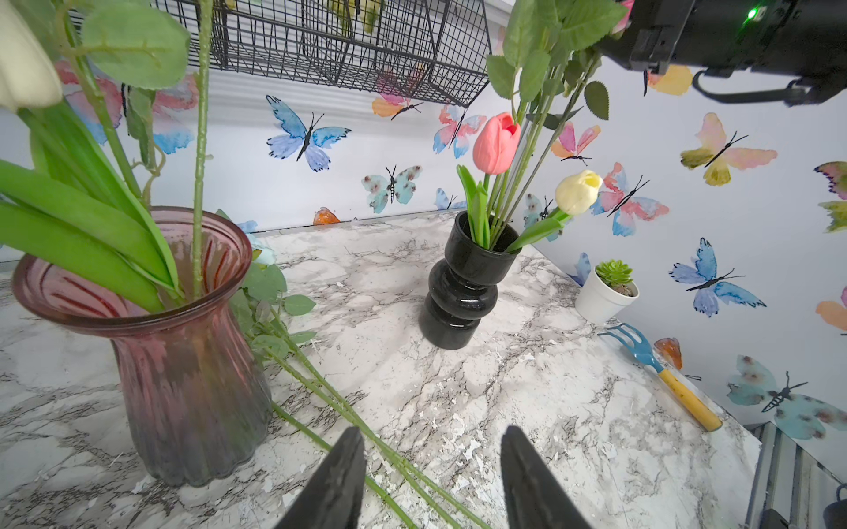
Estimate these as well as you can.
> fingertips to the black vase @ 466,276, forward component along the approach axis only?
0.273 m.
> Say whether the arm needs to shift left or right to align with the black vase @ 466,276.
Right.
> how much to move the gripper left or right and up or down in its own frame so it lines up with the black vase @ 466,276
Right: 0.050 m; down: 0.091 m.
